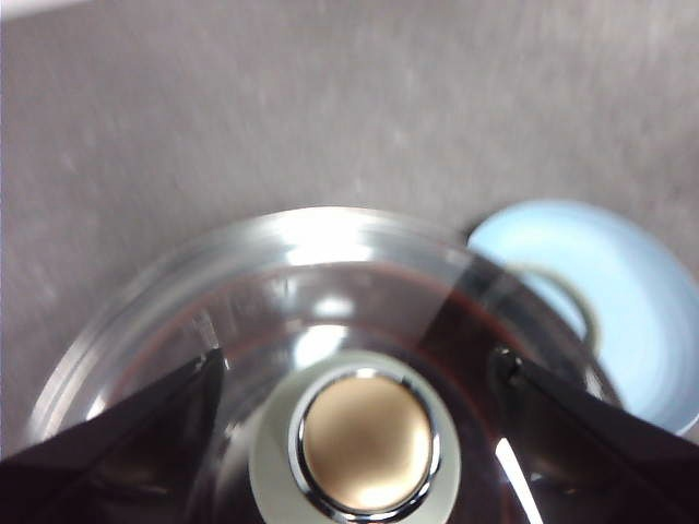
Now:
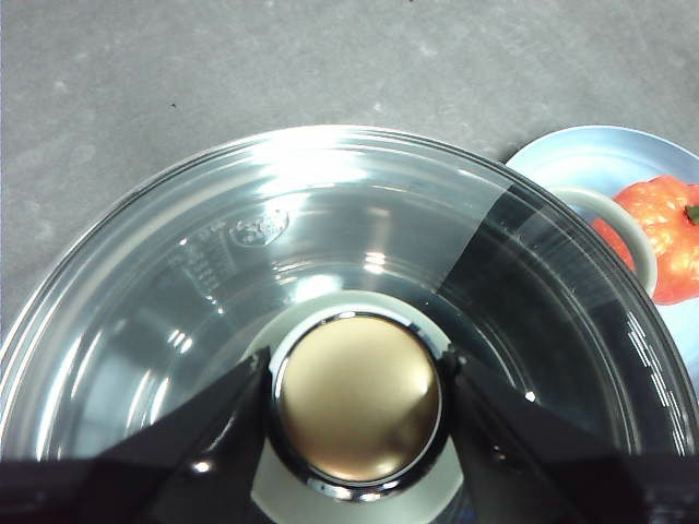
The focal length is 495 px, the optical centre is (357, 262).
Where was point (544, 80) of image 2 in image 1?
[503, 163]
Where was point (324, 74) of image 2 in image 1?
[311, 156]
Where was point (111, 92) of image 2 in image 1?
[117, 170]
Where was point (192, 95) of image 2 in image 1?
[191, 173]
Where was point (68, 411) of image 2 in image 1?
hidden
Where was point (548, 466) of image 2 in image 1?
on the gripper
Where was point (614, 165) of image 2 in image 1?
[566, 236]
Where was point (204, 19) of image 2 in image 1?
[203, 107]
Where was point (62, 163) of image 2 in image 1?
[68, 233]
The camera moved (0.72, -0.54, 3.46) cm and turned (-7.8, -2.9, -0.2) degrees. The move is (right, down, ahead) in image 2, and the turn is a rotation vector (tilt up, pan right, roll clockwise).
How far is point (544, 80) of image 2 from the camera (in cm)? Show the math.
Same point in image 1: (503, 163)
Lens distortion: small
With the camera's turn undone = (503, 163) rotated by (7.8, 2.9, 0.2) degrees = (537, 89)
Parallax in y = 89 - 80 = 9 px, too small to triangulate
Estimated depth ≈ 42.5 cm
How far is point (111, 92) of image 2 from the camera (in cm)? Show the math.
Same point in image 1: (117, 170)
Lens distortion: small
With the camera's turn undone = (117, 170) rotated by (7.8, 2.9, 0.2) degrees = (140, 100)
Parallax in x = 140 - 111 = 29 px
Pixels from centre = 140 - 357 = -217 px
Depth = (focal length × move right - pixels from centre × move ahead) / parallax = (495 × 0.72 - (-217) × 3.46) / 29 = (356.4 - (-750.82)) / 29 = 1107.22 / 29 = 38.2 cm
